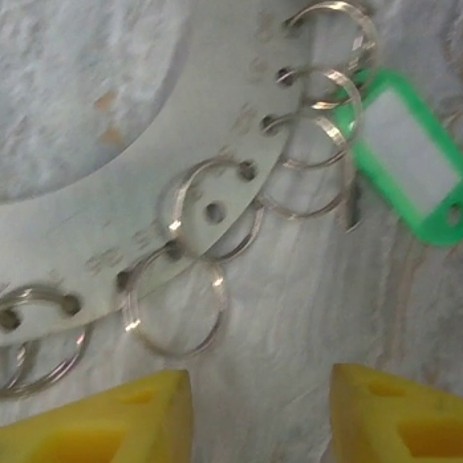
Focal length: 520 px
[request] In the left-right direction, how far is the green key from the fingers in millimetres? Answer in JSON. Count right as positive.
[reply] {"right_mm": 38}
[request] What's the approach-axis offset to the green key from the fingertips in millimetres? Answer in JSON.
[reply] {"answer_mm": 47}
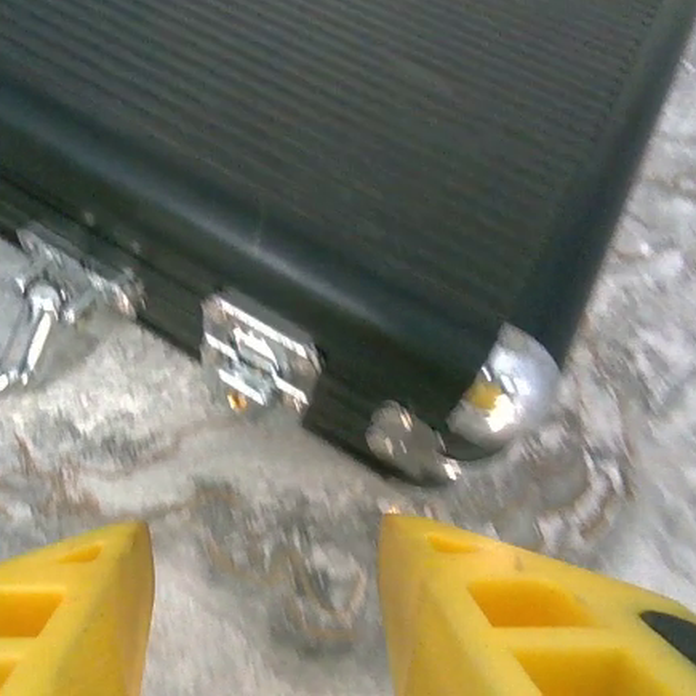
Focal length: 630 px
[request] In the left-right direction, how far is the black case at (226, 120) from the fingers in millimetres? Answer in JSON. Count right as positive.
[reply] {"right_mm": -8}
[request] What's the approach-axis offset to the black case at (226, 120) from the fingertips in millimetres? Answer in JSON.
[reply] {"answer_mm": 67}
